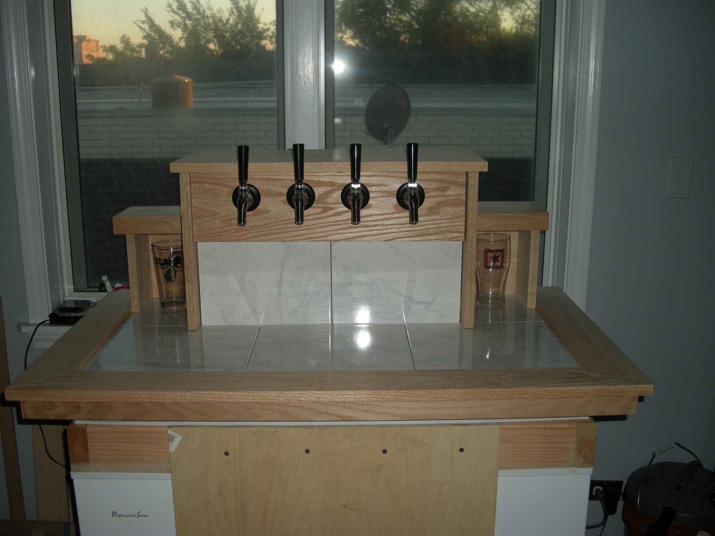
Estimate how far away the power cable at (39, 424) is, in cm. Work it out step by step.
Opposite edges: (40, 321), (57, 465)
True size ≈ 35.3 cm
Size in the image = √((57 - 40)² + (465 - 321)²) = 145 px
Focal length ≈ 760 px
Distance from the camera = focal length × true size / size in the image = 760 × 35.3 / 145 = 185.0 cm
